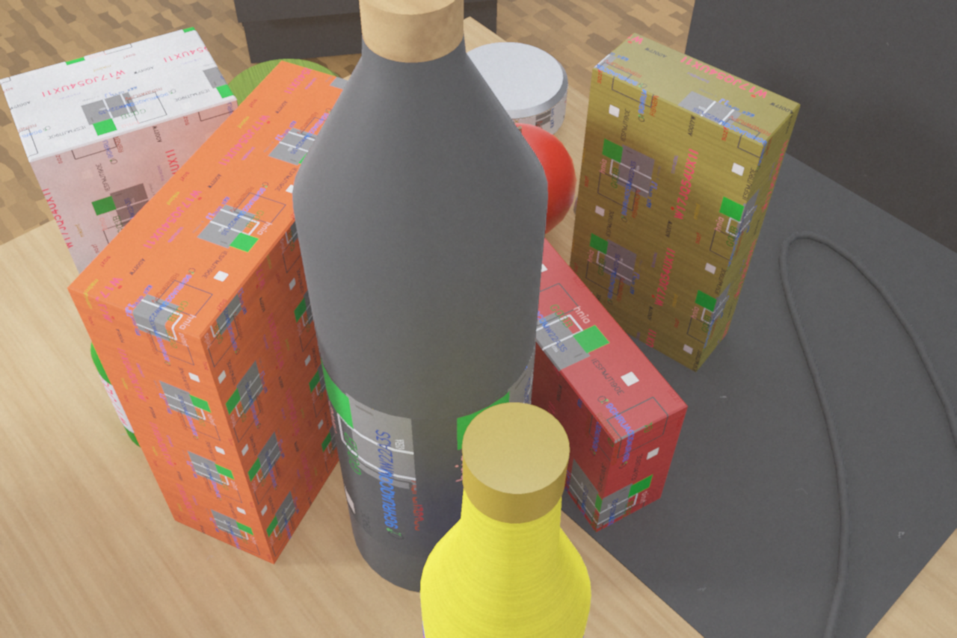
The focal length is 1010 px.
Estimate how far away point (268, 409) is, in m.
0.440
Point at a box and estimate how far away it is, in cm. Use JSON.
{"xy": [223, 325], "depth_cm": 37.9}
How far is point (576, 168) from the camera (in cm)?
69.8
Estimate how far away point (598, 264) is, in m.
0.579
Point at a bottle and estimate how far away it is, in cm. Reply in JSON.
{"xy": [418, 273], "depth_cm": 31.8}
